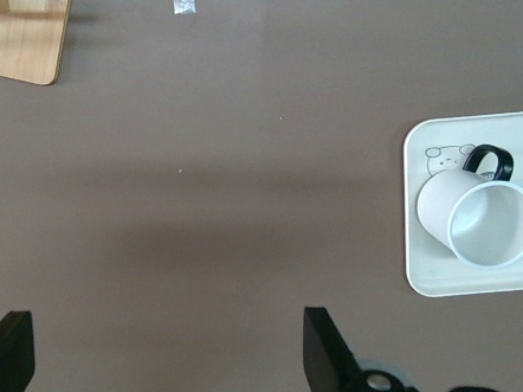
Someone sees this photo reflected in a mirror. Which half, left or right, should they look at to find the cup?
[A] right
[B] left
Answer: [B] left
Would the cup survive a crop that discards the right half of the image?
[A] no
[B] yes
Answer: [A] no
